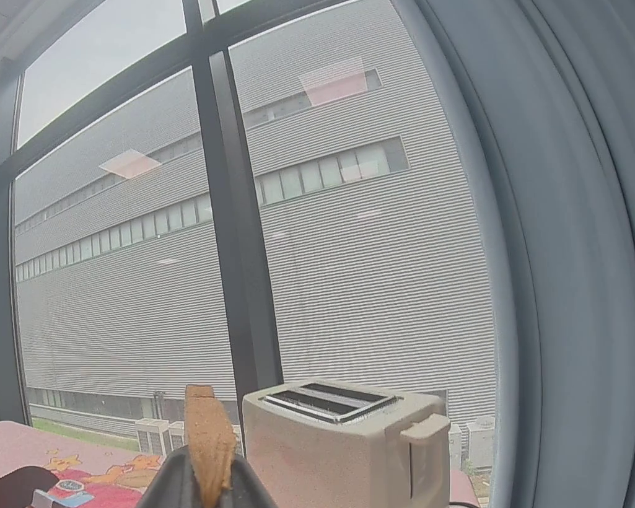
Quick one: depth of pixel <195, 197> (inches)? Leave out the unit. 39.1
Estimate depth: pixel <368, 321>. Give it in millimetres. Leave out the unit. 810
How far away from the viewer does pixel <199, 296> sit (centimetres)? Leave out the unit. 95.6
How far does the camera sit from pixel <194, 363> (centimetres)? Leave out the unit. 93.9
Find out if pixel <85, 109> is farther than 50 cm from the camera yes
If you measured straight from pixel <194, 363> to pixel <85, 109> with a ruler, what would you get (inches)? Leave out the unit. 47.6
